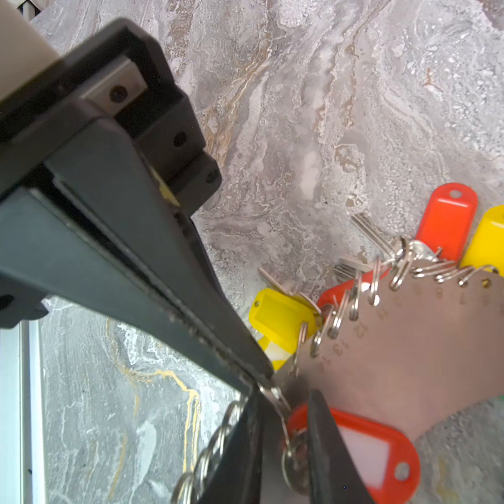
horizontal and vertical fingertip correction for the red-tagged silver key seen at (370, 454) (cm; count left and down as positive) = (-2.9, 0.9)
